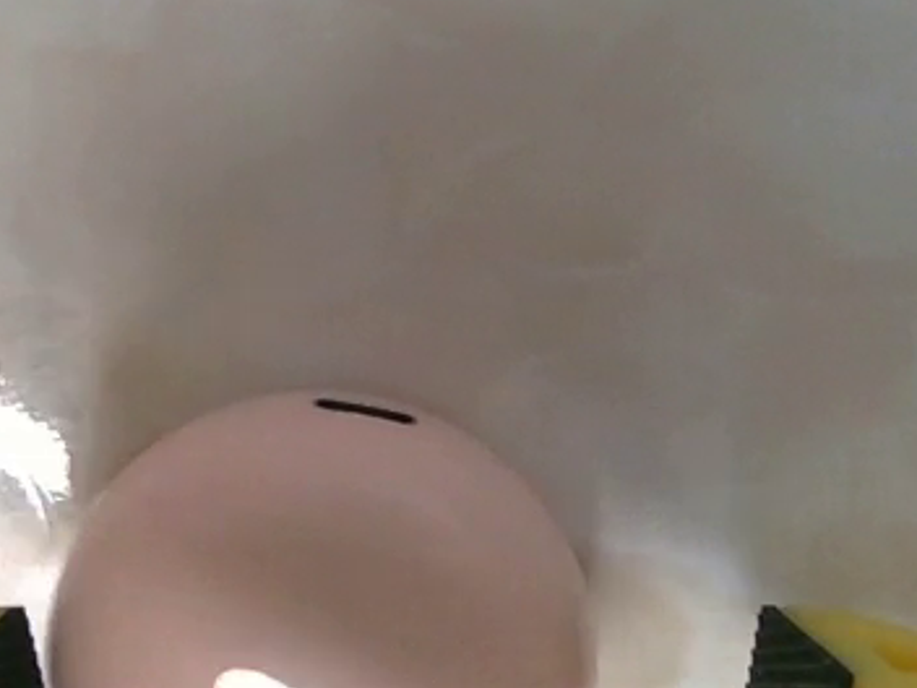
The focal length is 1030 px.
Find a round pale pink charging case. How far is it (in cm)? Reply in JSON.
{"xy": [324, 652], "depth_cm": 8.1}
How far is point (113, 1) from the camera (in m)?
0.09
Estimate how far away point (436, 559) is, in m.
0.08
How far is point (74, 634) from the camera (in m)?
0.09
